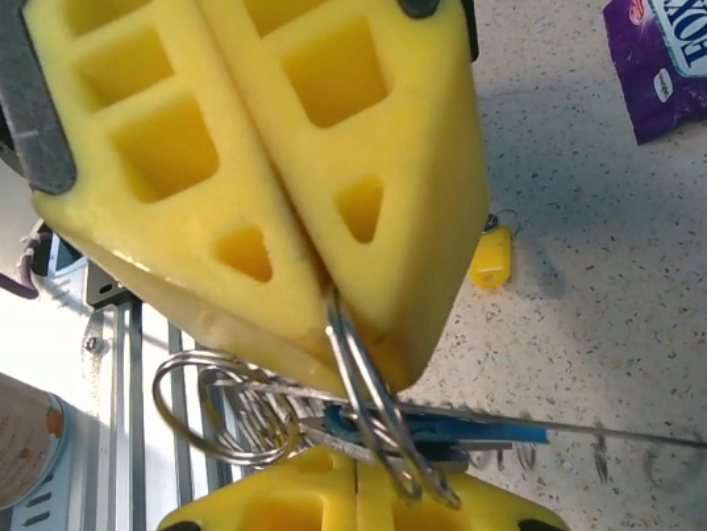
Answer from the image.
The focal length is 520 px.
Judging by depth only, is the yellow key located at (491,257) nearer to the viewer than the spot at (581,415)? no
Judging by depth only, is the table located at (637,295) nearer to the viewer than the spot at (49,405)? yes
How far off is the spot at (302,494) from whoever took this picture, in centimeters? 7.0 cm
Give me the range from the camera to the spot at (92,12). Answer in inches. 2.5 in
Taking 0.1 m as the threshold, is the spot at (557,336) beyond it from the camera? yes
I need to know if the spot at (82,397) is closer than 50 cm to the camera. yes
